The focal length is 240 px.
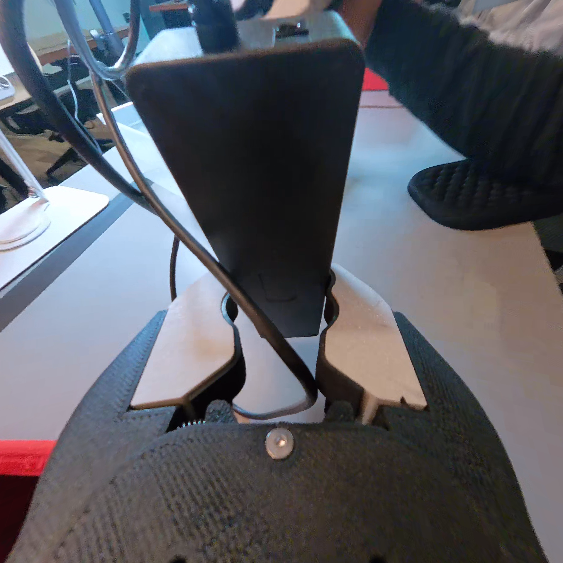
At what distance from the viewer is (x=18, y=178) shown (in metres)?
1.431

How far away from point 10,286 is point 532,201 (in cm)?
66.0

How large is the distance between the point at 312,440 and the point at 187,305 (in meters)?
0.066

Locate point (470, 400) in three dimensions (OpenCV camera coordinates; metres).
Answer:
(0.050, 0.031, 0.062)

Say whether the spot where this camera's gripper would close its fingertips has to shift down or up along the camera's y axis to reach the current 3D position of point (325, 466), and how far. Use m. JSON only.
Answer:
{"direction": "down", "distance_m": 0.045}

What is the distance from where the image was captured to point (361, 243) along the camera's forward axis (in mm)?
296

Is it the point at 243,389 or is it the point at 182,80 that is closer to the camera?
the point at 182,80

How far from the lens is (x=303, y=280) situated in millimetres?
106

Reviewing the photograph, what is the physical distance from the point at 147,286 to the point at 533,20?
3.543 ft

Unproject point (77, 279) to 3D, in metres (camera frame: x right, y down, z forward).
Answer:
(-0.259, -0.003, 0.301)

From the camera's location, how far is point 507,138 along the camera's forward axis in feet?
0.915

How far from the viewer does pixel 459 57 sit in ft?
0.847

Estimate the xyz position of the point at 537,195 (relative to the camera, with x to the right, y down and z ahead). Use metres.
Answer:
(0.317, -0.107, 0.292)

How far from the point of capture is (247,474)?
45 millimetres

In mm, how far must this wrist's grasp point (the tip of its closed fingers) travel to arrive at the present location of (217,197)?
80

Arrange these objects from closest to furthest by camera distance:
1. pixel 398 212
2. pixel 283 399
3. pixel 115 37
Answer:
1. pixel 283 399
2. pixel 398 212
3. pixel 115 37

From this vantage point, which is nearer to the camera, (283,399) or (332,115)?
(332,115)

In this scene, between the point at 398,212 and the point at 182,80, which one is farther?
the point at 398,212

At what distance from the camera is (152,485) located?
0.143 feet

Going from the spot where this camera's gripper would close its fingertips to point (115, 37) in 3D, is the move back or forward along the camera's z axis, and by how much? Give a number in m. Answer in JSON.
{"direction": "forward", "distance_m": 0.388}

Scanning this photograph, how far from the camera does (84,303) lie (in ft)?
0.909

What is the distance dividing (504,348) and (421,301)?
0.242 ft

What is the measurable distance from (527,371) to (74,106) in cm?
255.1

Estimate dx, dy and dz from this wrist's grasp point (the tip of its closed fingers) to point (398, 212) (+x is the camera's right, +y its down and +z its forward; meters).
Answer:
(0.160, -0.085, 0.179)

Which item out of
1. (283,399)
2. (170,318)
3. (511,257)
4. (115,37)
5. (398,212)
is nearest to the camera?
(170,318)

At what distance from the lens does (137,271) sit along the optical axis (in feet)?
0.984

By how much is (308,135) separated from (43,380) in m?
0.317
